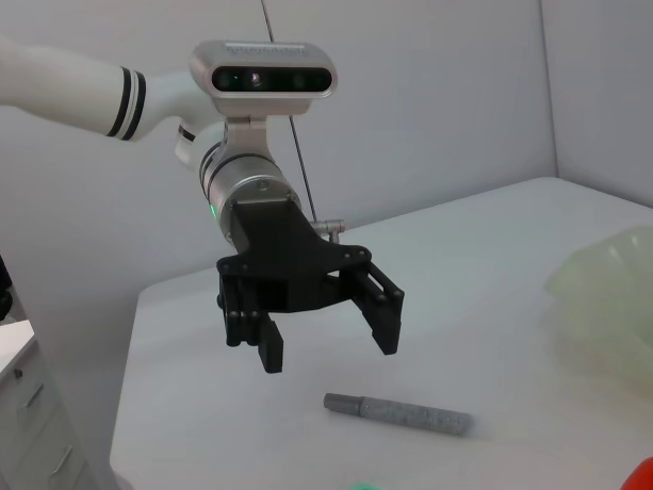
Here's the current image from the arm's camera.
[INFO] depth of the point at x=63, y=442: 1462 millimeters.
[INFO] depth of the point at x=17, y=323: 1566 millimeters.
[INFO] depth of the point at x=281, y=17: 842 millimeters.
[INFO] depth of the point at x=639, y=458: 382 millimeters.
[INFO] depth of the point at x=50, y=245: 849 millimeters.
